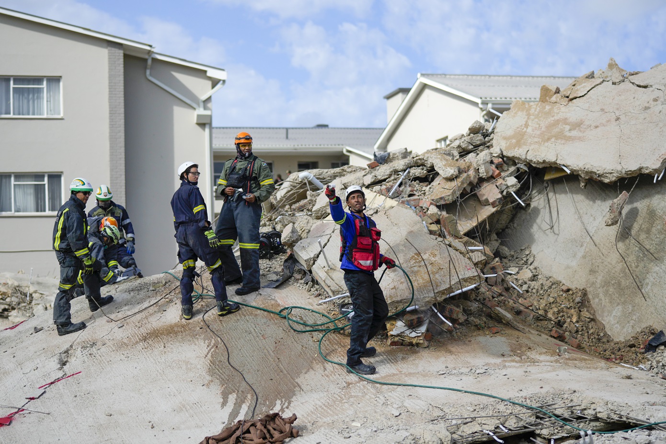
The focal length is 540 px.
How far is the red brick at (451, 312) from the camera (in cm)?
678.1
